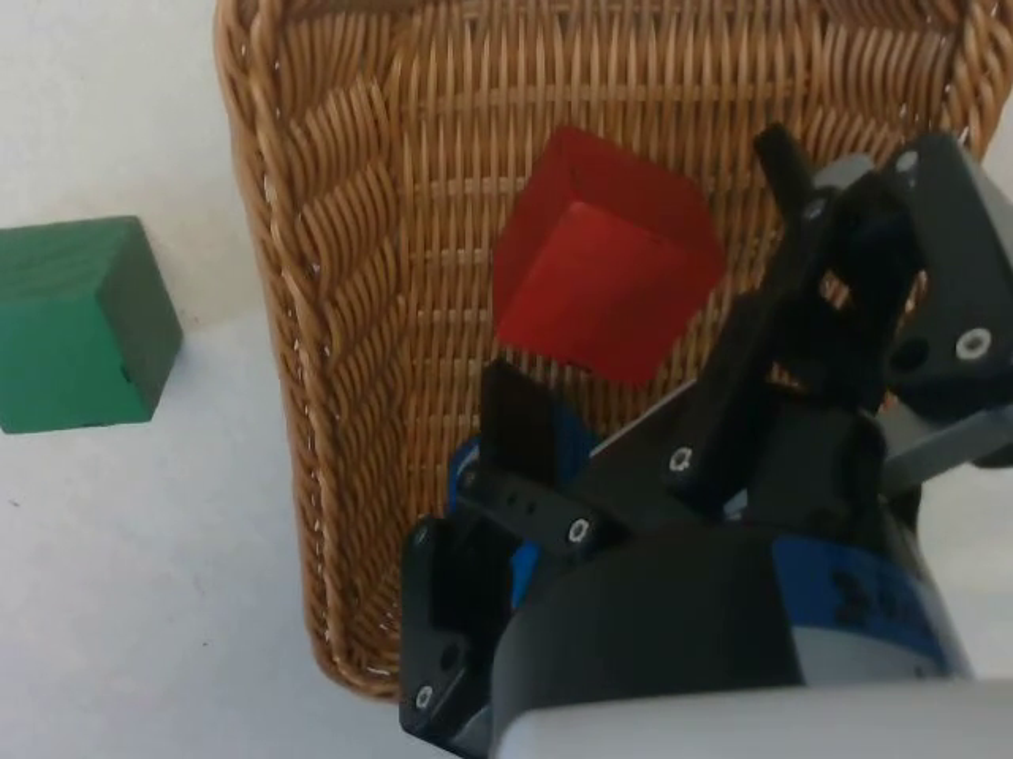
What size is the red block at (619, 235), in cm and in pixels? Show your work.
Physical size ≈ 7.0 cm
Edge pixels: (559, 363), (654, 164)
Apparent size = √((654 - 559)² + (363 - 164)²) = 221 px
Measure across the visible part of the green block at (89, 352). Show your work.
Physical size ≈ 6.8 cm
Edge pixels: (77, 222), (96, 425)
Apparent size = √((96 - 77)² + (425 - 222)²) = 204 px
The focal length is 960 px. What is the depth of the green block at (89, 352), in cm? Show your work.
Distance = focal length · physical size / apparent size = 960 · 6.8 / 204 = 32.0 cm
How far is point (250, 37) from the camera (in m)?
0.233
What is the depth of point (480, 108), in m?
0.294
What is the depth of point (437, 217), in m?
0.315
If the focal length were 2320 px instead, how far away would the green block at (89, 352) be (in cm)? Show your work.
Distance = focal length · physical size / apparent size = 2320 · 6.8 / 204 = 77.3 cm
